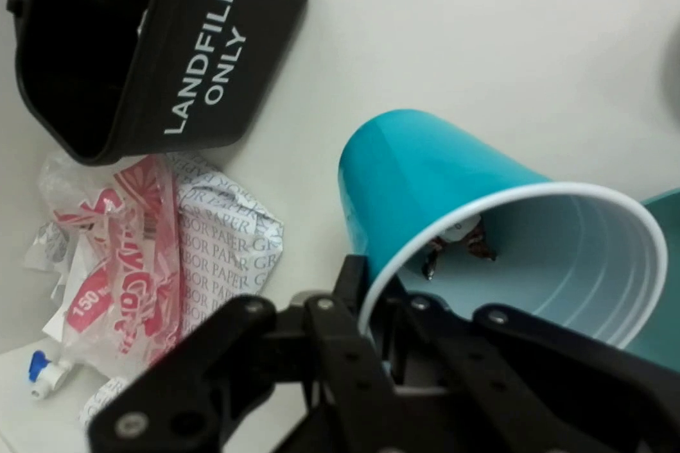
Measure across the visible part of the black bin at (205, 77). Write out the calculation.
Real size ≈ 20.6 cm
Edge pixels: (17, 83), (270, 83)
Size in the image = 270 - 17 = 253 px
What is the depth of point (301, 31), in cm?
39.8
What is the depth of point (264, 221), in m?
0.441
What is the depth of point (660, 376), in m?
0.095
